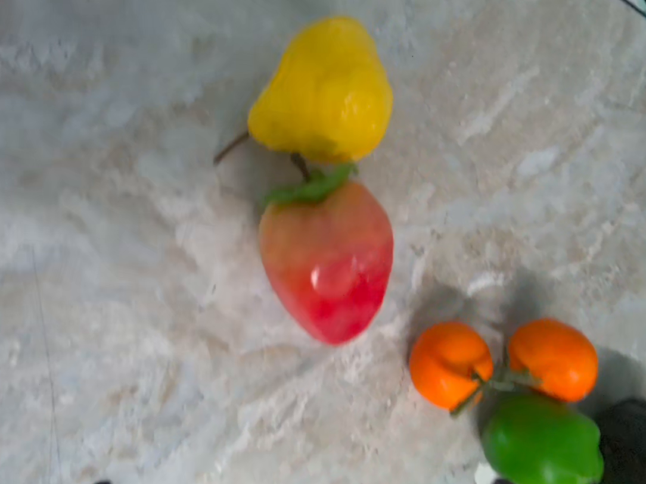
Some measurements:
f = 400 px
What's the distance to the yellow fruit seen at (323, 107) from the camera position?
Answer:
15.7 centimetres
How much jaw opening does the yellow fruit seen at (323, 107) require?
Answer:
5.1 centimetres
